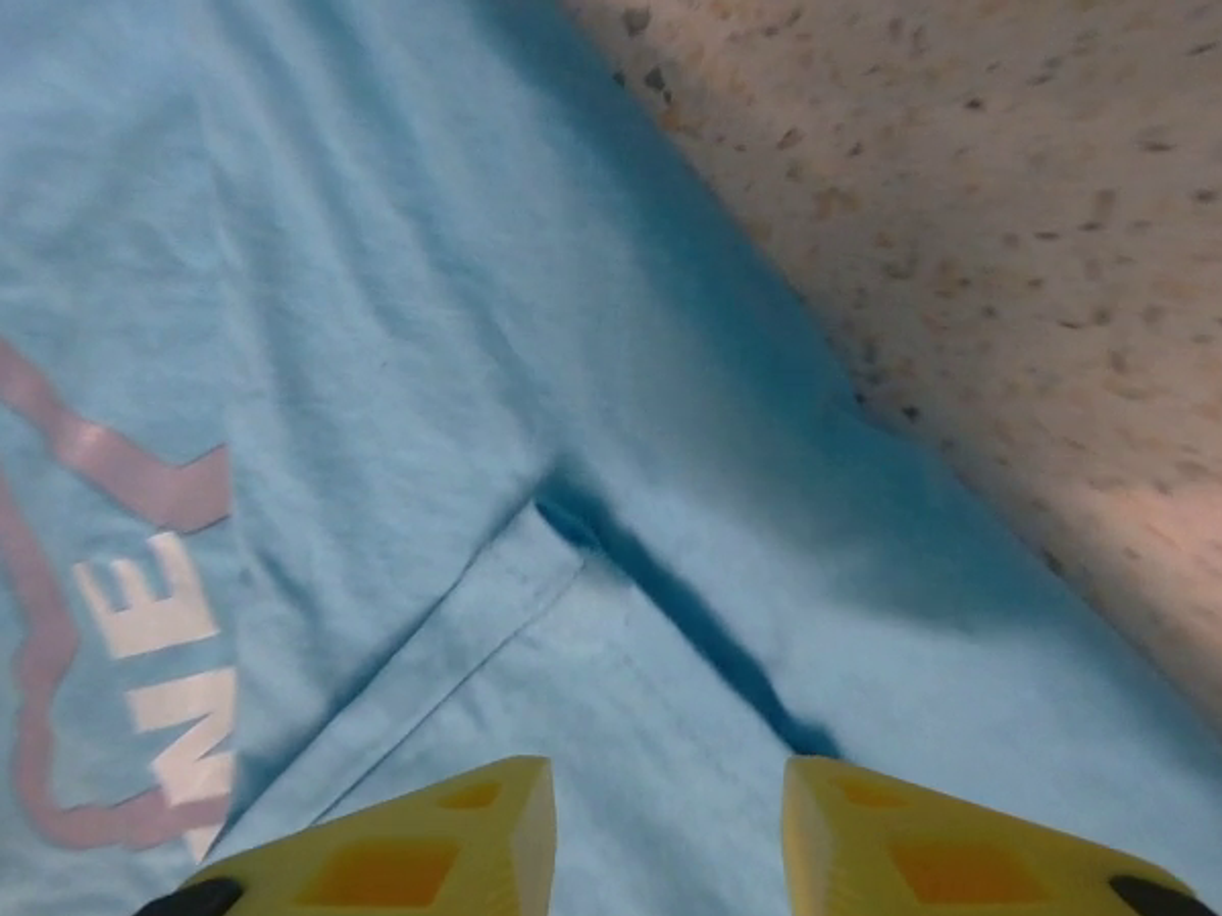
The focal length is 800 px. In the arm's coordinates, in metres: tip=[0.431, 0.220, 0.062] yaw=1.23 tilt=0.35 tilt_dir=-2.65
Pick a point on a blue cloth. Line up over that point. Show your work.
Blue cloth: pixel (574, 509)
Where the gripper would land: (740, 635)
Gap right in the picture ≈ -0.029 m
Gap up in the picture ≈ 0.022 m
Picture right, in the arm's axes = (cos(yaw), sin(yaw)) = (cos(1.23), sin(1.23)) = (0.334, 0.942)
Picture up, in the arm's axes = (-sin(yaw), cos(yaw)) = (-0.942, 0.334)
Move = gap right × picture right + gap up × picture up = -0.029 × (0.334, 0.942) + 0.022 × (-0.942, 0.334) = (-0.030, -0.020) m
Target = tip + move = (0.431, 0.220) + (-0.030, -0.020) = (0.401, 0.200) m
Distance to move = √((-0.030)² + (-0.020)²) = 0.036 m
Already lined up (within 0.02 m)? 0.036 ≥ 0.02, so no
